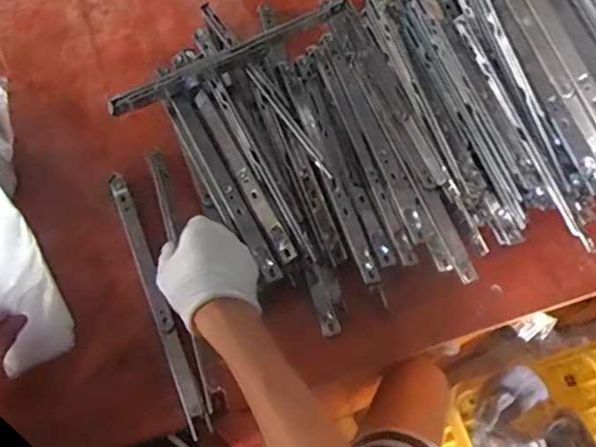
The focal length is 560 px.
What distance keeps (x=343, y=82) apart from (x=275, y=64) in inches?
3.44

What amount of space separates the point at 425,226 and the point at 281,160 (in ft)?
0.58

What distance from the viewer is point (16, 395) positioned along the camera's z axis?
1.645 feet

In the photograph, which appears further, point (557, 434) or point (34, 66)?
point (557, 434)

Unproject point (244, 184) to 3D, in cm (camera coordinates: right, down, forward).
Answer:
(-5.7, -4.2, 59.4)

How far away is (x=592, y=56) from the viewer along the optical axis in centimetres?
60.9

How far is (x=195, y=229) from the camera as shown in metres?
0.53

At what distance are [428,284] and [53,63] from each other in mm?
527

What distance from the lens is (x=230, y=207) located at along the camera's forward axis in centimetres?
58.6

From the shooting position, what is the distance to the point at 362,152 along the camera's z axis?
0.65 m

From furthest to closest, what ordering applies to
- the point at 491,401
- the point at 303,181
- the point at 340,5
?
1. the point at 491,401
2. the point at 340,5
3. the point at 303,181

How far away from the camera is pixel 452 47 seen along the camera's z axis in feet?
2.14

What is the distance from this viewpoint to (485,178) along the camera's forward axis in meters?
0.61

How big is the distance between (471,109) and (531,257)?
0.581ft

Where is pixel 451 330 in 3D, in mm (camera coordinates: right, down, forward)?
(156, 109, 568)

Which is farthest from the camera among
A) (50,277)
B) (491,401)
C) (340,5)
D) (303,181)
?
(491,401)

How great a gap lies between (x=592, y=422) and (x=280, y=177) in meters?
0.67

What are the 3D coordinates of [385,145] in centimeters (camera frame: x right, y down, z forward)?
(10.1, -9.0, 64.3)

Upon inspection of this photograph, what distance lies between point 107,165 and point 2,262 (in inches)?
6.15

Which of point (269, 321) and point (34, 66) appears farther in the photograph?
point (34, 66)

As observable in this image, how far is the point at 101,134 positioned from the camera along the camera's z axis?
65.4 cm

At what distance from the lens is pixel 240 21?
2.547 ft
